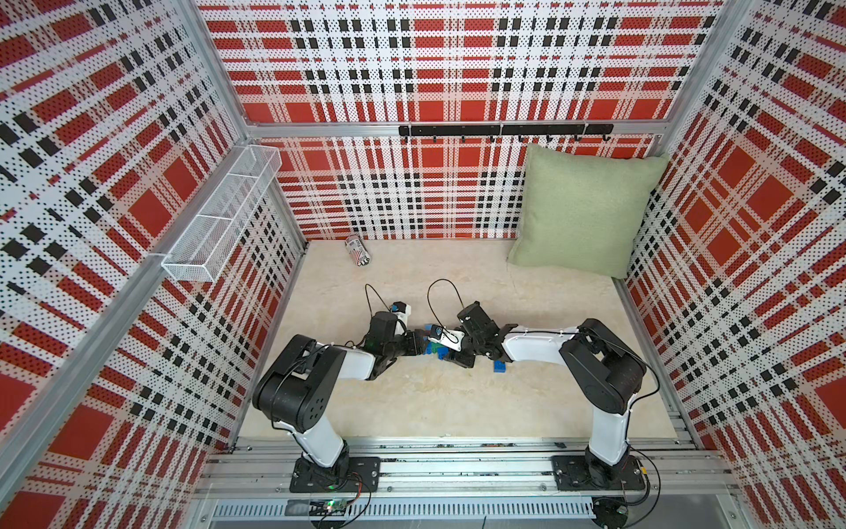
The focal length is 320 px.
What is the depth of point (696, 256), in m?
0.85
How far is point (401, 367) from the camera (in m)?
0.93
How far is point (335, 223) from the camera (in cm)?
122.0
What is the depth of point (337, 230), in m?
1.25
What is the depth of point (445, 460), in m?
0.78
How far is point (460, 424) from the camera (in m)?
0.83
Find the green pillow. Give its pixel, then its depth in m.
(573, 203), 0.986 m
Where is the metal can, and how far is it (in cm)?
(360, 255), 115.7 cm
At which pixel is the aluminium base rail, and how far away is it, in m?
(422, 484), 0.742 m
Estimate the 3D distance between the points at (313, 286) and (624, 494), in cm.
103.9
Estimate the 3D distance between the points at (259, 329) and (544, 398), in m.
0.87
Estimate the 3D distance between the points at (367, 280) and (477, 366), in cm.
48.4
